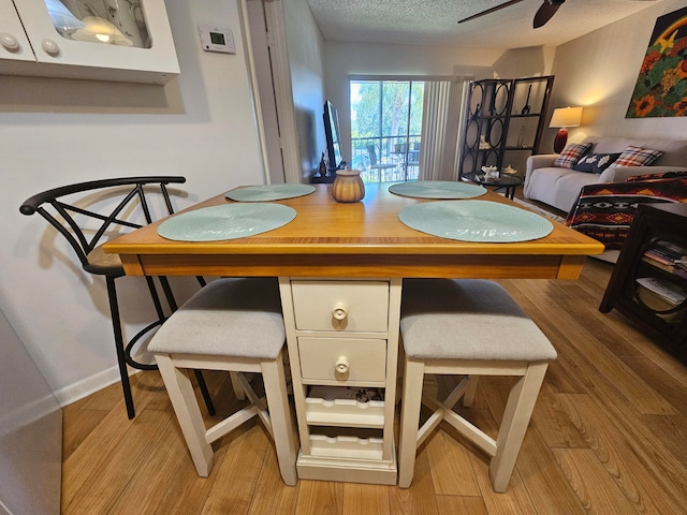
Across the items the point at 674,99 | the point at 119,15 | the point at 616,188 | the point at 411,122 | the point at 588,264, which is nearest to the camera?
the point at 119,15

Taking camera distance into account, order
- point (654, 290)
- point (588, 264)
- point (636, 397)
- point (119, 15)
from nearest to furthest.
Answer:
1. point (119, 15)
2. point (636, 397)
3. point (654, 290)
4. point (588, 264)

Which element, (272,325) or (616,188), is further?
(616,188)

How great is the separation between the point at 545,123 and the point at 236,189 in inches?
234

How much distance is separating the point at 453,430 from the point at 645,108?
4596 millimetres

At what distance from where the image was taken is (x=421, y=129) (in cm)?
493

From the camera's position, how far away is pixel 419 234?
624 millimetres

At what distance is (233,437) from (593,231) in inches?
106

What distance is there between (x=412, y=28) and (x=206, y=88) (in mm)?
3606

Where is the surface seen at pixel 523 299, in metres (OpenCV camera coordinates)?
(1.20, 0.28, 1.88)

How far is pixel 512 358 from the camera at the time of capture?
2.20 feet

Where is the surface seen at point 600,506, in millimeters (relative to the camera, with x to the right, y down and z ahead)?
(772, 750, 849)

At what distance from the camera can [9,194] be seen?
948mm

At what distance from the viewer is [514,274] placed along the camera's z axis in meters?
0.61

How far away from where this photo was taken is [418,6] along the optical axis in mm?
2926

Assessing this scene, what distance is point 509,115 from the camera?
4.46 meters

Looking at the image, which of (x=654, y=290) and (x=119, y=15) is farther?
(x=654, y=290)

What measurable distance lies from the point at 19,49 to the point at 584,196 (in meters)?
2.95

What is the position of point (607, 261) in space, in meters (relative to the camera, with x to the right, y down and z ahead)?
(2.06, 0.03, 2.21)

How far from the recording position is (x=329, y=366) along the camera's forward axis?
2.55 feet

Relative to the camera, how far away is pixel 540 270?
607 mm

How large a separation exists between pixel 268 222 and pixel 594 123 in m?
5.46

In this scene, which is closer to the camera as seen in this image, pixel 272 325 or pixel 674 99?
pixel 272 325
